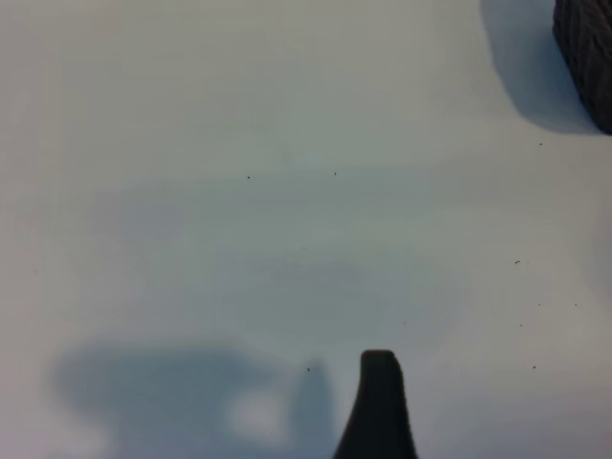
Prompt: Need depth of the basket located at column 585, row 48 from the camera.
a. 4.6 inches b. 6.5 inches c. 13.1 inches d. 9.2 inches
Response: d.

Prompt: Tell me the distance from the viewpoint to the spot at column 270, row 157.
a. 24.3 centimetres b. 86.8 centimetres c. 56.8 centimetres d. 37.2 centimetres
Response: a.

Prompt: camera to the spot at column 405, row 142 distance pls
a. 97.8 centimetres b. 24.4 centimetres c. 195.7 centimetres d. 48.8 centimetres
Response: b.

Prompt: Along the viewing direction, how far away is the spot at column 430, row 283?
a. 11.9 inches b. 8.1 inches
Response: b.

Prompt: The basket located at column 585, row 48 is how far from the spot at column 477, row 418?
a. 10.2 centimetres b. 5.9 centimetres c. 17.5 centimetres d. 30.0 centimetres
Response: c.

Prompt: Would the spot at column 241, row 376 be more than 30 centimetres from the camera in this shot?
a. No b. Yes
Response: a.

